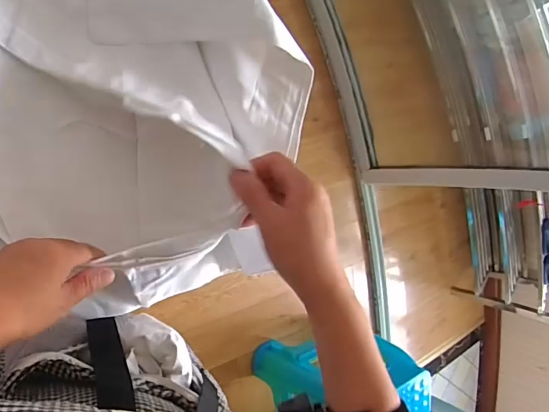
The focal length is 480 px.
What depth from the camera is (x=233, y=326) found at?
1.498 m

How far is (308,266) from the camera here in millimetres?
365

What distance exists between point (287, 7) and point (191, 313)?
1.123m

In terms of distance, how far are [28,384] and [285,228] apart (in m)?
0.275

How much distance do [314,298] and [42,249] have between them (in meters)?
0.219

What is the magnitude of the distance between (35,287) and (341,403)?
26.0 centimetres

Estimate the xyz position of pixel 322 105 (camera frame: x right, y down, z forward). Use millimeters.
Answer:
(188, -353, 1693)

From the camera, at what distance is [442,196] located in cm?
217.9

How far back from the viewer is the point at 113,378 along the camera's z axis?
36.1cm

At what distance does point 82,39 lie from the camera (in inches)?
17.87

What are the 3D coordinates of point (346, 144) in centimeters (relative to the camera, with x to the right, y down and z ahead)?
(26.8, -22.3, 172.6)

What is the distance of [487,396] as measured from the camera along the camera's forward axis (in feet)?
7.610

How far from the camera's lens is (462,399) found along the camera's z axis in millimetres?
2178

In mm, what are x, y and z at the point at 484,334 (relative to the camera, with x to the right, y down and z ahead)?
(1152, 582, 2297)

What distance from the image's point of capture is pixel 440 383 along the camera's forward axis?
2.107 metres

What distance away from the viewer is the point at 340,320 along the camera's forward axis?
36.0cm
